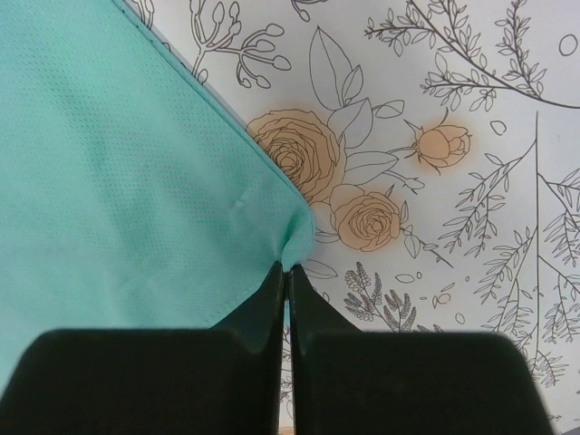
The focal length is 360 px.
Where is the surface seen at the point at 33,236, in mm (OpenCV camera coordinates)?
(-103, 6, 142)

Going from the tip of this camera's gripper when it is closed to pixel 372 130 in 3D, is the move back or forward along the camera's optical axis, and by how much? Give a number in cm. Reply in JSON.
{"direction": "back", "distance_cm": 2.3}

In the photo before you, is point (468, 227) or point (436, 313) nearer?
point (468, 227)

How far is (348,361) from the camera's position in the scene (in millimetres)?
32

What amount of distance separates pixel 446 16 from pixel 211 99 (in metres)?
0.079

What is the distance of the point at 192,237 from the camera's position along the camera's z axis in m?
0.145

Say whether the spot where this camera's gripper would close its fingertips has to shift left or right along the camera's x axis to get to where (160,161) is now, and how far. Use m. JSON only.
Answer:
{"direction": "left", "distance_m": 0.046}

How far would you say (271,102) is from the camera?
0.395 ft

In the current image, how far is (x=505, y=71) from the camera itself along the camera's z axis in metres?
0.117

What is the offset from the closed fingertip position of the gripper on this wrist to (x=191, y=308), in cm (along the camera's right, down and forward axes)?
(-4.4, 2.1, 1.3)

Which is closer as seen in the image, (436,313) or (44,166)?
(44,166)

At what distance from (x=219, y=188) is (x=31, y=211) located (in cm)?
7.4

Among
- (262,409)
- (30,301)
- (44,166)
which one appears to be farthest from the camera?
(30,301)

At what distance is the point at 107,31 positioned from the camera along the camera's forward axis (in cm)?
10.9

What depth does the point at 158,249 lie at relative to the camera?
146 mm

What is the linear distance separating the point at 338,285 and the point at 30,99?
5.32 inches

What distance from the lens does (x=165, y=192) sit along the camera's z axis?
135 millimetres

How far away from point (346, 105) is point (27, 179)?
12.0 cm

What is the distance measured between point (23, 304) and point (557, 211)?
0.772 feet

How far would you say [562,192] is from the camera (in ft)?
0.456

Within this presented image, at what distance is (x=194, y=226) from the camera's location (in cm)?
14.3

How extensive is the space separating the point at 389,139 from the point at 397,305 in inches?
3.13

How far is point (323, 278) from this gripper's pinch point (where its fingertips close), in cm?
1.9

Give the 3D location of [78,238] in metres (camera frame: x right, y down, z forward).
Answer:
(-0.085, 0.007, 0.142)

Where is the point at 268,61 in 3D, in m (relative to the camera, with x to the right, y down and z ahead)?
(-0.007, -0.052, 0.114)

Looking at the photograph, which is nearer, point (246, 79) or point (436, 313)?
point (246, 79)

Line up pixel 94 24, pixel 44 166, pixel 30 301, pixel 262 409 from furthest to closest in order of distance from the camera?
pixel 30 301
pixel 44 166
pixel 94 24
pixel 262 409
